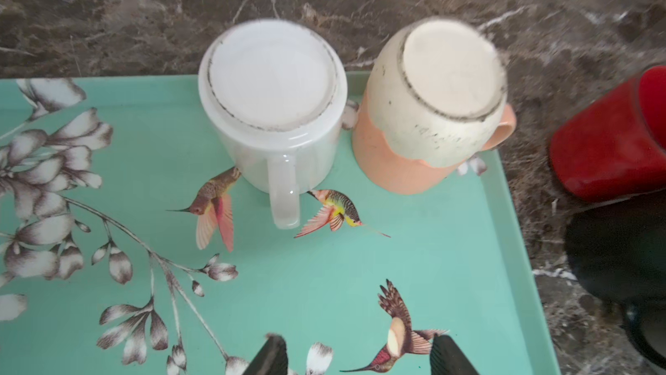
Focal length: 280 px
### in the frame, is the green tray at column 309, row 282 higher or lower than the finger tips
higher

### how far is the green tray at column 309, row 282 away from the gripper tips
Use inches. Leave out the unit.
4.6

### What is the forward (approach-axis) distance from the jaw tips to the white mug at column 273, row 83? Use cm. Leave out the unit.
10.2

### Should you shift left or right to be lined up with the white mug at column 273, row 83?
left

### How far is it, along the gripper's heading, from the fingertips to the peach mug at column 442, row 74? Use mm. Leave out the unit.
108

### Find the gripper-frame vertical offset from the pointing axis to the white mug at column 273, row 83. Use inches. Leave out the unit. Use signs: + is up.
2.8

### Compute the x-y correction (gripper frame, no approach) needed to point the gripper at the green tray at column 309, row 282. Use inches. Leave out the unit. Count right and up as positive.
[-1.3, -2.3]

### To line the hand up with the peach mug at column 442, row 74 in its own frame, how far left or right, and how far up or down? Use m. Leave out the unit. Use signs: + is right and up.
[0.050, 0.074]

